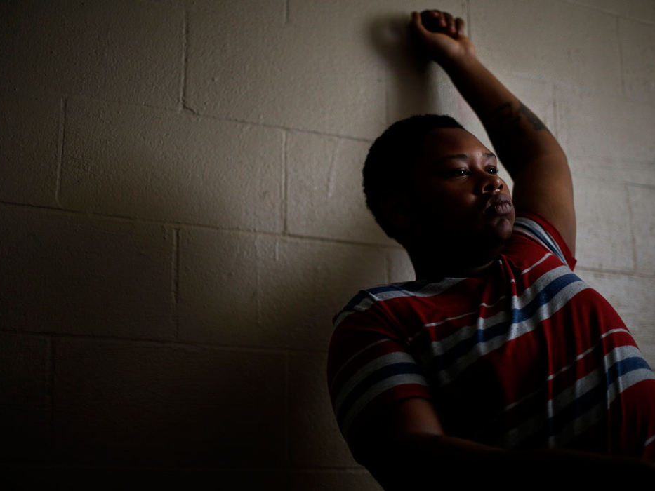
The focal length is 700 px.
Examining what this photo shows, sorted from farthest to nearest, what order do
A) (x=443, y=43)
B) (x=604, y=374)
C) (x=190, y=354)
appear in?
(x=443, y=43)
(x=190, y=354)
(x=604, y=374)

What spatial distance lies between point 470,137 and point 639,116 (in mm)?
798

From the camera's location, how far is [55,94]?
150cm

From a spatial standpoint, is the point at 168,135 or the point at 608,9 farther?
the point at 608,9

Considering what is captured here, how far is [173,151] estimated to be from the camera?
1.57 metres

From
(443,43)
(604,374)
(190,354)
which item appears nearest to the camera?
(604,374)

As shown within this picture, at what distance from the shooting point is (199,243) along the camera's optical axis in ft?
5.04

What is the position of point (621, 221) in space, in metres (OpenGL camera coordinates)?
(0.80, 0.07, -1.90)

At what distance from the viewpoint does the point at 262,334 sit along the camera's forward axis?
5.04ft

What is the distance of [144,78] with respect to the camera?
5.16ft

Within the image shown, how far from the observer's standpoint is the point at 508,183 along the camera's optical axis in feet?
5.97

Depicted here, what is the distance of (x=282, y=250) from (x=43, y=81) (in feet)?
2.05

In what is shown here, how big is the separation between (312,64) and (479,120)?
450mm

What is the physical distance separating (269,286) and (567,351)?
2.16 ft

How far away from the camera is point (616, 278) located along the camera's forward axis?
1847 mm

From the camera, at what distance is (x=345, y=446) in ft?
5.03

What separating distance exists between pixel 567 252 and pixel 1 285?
3.85ft

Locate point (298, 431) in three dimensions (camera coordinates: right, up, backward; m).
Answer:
(-0.06, -0.40, -1.51)

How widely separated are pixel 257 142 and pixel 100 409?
681mm

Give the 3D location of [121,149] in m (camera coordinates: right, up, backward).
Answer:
(-0.45, 0.21, -1.52)

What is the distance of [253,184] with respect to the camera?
161cm

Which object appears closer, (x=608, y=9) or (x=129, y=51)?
(x=129, y=51)
